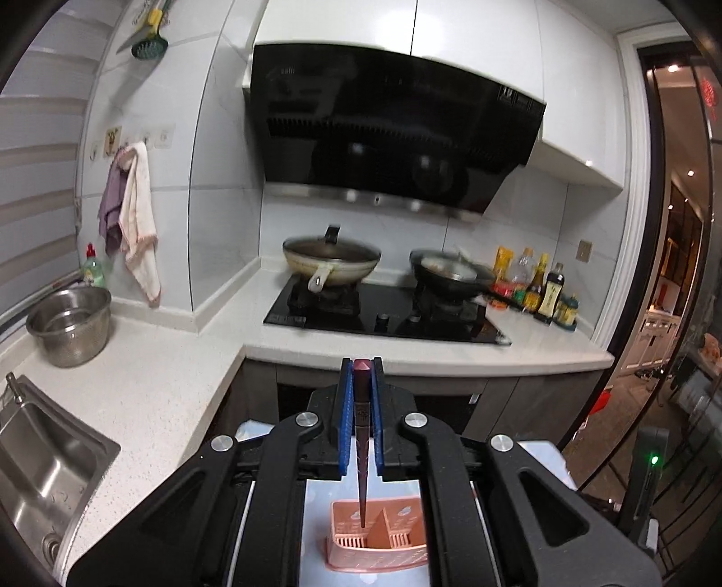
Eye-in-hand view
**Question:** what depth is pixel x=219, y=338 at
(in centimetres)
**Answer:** Somewhere near 61.2 centimetres.

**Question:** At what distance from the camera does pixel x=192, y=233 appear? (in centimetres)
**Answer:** 55.2 centimetres or so.

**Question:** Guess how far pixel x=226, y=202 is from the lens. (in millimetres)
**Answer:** Roughly 720 millimetres.

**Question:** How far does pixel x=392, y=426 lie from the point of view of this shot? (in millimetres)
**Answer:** Depth: 78 millimetres.

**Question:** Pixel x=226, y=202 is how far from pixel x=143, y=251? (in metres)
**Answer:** Around 0.296 metres.

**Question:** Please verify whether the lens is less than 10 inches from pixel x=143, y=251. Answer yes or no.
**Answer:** no

